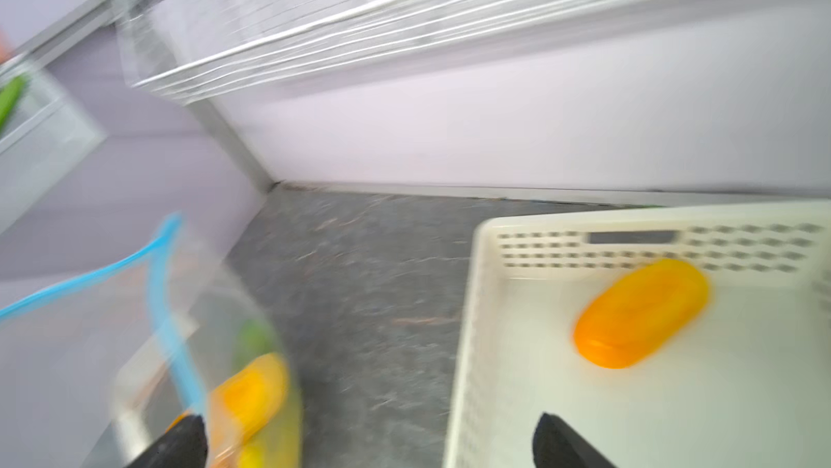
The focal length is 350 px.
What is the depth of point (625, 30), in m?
0.295
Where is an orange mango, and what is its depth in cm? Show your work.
Location: (642, 312)
Edge pixels: (585, 358), (695, 268)
Size in the image = sqrt((695 - 585)^2 + (358 - 268)^2) = 142 px
True size: about 11.5 cm
Distance = focal length * true size / size in the image = 350 * 11.5 / 142 = 28.3 cm
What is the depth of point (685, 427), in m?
0.260
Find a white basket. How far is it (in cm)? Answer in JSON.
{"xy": [474, 314], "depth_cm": 31.3}
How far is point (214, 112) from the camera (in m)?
0.672
